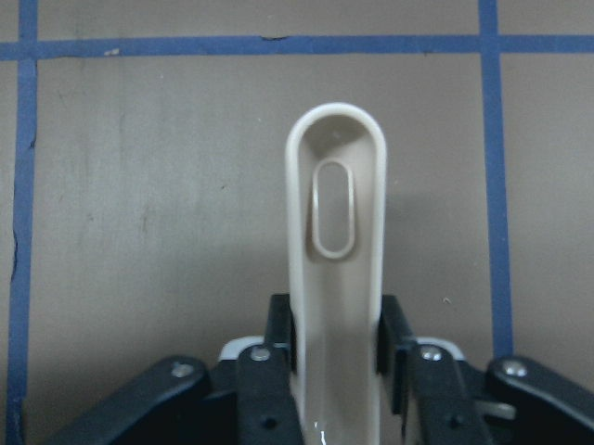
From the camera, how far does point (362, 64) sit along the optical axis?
0.22 metres

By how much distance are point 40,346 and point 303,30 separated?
0.21m

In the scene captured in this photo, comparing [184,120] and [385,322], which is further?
[184,120]

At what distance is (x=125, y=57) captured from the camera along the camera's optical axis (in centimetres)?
22.4

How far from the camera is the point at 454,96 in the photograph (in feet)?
0.72

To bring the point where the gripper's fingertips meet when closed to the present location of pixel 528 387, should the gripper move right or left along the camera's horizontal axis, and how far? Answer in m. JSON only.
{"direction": "right", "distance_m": 0.038}

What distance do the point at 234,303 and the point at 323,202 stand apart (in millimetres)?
67

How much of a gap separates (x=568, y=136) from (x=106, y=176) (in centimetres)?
23.5

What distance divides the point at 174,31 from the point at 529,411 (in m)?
0.22

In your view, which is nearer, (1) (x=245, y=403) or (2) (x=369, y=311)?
(1) (x=245, y=403)

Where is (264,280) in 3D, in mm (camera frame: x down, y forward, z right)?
(30, 215, -20)

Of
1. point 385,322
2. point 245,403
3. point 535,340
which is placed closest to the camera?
point 245,403

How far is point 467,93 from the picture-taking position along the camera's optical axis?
22.1 centimetres

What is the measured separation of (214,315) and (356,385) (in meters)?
0.09

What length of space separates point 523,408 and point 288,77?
0.18m

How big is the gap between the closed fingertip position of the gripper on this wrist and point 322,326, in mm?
5

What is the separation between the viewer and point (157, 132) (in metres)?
0.22

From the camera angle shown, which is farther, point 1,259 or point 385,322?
point 1,259

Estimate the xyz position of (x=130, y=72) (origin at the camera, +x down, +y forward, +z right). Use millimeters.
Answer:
(-76, 223, -90)

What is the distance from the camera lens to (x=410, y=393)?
0.10 m

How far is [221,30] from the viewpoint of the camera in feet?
0.74

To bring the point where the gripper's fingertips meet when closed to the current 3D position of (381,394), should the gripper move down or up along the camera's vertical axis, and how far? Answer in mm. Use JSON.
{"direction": "down", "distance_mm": 46}

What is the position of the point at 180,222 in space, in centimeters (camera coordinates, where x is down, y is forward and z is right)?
(0.1, 21.8, -6.2)

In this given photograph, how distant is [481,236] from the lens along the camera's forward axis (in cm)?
21.6

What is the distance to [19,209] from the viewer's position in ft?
0.72

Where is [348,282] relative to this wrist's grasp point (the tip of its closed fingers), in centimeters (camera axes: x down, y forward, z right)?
(-1.6, 0.1, 0.5)

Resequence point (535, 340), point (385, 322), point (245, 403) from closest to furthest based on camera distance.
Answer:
point (245, 403)
point (385, 322)
point (535, 340)
